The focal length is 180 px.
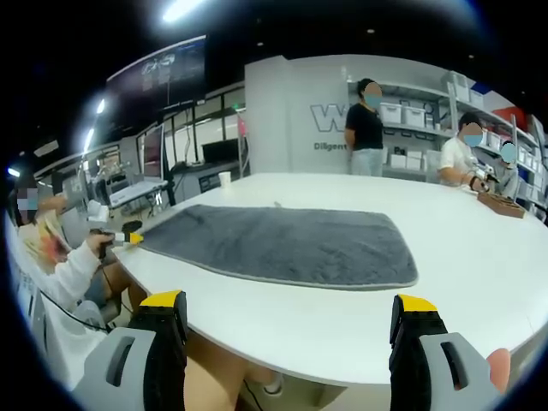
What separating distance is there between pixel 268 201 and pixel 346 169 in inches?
92.92

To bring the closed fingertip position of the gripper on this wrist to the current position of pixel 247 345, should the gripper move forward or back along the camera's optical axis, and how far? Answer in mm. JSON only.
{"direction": "forward", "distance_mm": 50}

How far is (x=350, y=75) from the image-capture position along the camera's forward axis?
2.100 meters

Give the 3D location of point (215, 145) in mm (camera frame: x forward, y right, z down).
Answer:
(3418, -1429, -1445)

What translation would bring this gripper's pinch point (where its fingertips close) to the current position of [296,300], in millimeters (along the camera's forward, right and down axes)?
(123, 9, 75)

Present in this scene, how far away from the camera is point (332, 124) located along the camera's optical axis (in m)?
2.526

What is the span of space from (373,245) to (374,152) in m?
1.418

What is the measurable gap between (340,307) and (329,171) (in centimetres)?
280.5

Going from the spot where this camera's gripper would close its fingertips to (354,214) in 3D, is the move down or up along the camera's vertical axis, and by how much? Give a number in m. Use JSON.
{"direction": "up", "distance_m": 0.053}

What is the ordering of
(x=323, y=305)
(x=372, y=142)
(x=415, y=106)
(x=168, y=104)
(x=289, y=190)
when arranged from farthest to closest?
1. (x=415, y=106)
2. (x=372, y=142)
3. (x=289, y=190)
4. (x=168, y=104)
5. (x=323, y=305)

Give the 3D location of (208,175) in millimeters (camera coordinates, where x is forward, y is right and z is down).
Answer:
(2399, -1074, -557)

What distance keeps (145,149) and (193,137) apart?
3.909m

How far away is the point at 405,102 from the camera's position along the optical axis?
1.922 metres

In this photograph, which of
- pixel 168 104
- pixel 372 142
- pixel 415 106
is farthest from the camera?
pixel 415 106

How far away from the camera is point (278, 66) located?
2275 millimetres

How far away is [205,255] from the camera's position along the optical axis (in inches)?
14.10

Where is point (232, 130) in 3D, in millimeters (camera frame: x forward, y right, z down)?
(3496, -1096, -1795)

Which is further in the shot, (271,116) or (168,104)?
(271,116)

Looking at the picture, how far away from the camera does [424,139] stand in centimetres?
202.4

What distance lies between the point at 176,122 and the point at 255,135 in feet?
9.764

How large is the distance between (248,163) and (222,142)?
2.879 ft

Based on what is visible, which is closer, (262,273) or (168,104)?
(262,273)

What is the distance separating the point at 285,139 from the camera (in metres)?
2.770

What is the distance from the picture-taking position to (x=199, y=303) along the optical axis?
0.792 feet

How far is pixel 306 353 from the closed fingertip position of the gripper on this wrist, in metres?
0.116

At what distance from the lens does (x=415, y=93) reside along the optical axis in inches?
61.92

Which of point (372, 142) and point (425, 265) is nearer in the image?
point (425, 265)
